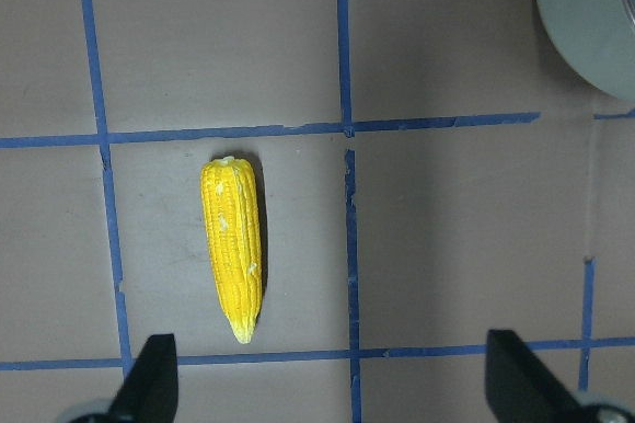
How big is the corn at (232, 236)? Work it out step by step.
Real size ≈ 18.6 cm
Opposite edges: (225, 158), (243, 343)
Apparent size = √((243 − 225)² + (343 − 158)²) = 186 px
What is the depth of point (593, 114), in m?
0.487
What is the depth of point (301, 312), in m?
0.525
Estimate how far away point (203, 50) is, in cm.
48.1
